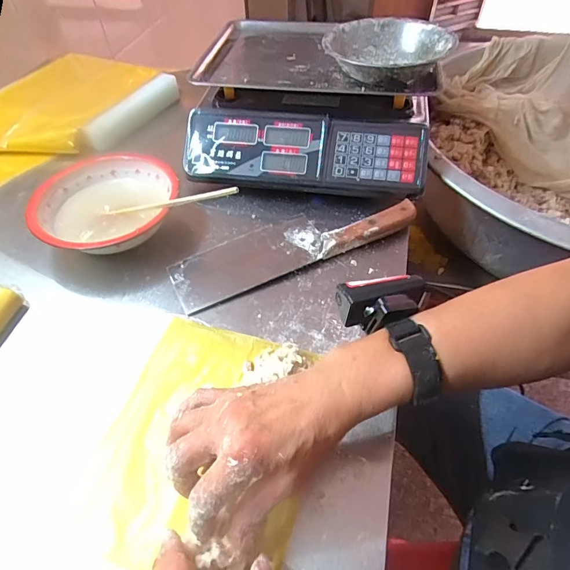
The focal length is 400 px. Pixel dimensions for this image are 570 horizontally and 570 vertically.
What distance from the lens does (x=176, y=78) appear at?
729mm

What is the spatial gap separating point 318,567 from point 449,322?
20.1 cm

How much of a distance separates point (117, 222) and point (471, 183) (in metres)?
0.450

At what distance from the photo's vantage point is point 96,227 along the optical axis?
1.574ft

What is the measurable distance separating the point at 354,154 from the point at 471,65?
482mm

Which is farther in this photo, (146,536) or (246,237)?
(246,237)

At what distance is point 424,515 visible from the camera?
962 millimetres

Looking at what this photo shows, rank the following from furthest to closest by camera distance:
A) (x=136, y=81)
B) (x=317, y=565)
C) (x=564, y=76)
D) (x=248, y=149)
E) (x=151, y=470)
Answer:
1. (x=564, y=76)
2. (x=136, y=81)
3. (x=248, y=149)
4. (x=151, y=470)
5. (x=317, y=565)

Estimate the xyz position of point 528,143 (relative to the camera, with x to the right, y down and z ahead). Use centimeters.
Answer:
(43.2, -25.1, 70.6)

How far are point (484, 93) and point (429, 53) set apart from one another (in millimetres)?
318

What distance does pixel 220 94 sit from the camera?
0.561 m

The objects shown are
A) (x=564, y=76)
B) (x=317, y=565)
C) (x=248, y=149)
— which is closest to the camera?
(x=317, y=565)

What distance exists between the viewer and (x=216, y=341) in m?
0.406

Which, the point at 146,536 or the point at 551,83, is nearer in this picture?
the point at 146,536

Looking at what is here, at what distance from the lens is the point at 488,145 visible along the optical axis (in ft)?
2.334

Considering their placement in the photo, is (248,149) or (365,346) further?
(248,149)

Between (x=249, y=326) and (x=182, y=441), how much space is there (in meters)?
0.160

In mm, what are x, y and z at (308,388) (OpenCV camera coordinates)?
(16, 72, 278)

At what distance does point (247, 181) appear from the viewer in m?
0.532

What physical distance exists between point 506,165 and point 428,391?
0.605 metres

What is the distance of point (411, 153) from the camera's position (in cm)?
51.0

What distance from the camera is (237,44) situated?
61.2cm

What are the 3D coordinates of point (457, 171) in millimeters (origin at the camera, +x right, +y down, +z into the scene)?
(232, -152, 535)
